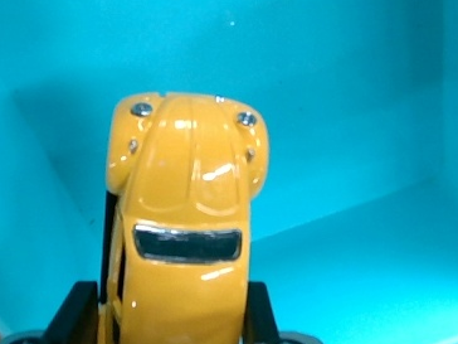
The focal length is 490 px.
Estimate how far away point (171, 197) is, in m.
0.13
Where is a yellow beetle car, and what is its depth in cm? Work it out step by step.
Position in the image: (189, 154)
Edges: (106, 253), (248, 260)
Apparent size = √((248 - 106)² + (260 - 253)²) = 142 px
Real size ≈ 3.9 cm
Distance from the camera = focal length × real size / apparent size = 490 × 3.9 / 142 = 13.5 cm
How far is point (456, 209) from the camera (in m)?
0.29
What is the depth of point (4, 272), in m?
0.18
